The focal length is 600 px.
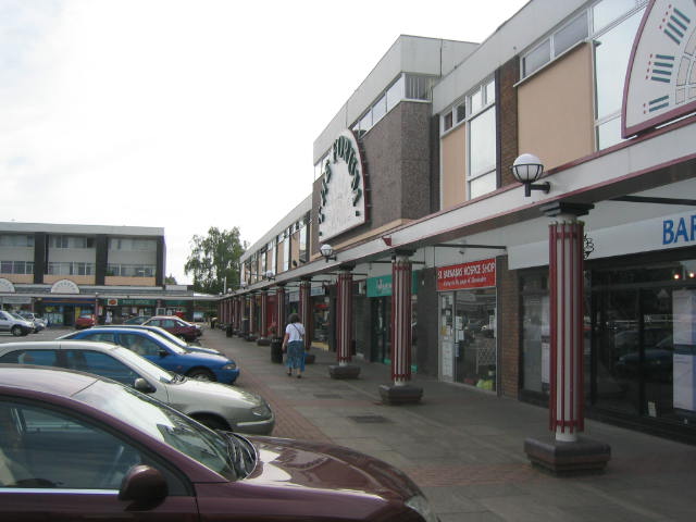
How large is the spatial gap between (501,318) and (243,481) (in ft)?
34.3

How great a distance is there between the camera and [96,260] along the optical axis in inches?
2933

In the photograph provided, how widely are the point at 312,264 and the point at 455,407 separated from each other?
9.67 meters

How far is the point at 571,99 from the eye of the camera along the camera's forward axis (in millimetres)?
10953

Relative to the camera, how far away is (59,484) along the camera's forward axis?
280 cm

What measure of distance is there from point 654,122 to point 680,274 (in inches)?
114

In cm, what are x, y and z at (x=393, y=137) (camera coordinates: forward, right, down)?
(1792, 134, -367)

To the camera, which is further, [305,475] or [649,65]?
[649,65]

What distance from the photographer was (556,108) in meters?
11.3

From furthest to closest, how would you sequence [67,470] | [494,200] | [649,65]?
[494,200] > [649,65] > [67,470]

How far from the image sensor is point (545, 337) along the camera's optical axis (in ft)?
37.4

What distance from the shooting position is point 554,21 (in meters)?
11.6

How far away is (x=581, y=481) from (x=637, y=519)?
3.90 feet

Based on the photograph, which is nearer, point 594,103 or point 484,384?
point 594,103

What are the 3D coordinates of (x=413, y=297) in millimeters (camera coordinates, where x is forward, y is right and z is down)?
(17484, 1907, 1056)

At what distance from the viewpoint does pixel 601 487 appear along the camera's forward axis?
6344 millimetres

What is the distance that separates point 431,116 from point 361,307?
8.30 meters

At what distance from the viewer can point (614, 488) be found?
20.6 feet

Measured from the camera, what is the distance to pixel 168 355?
12.3 meters

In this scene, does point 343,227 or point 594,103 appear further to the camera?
point 343,227

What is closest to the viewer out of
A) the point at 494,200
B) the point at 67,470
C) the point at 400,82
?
the point at 67,470

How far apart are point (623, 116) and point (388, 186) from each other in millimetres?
11531

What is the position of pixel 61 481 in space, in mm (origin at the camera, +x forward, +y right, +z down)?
(2818, -1339, 1029)
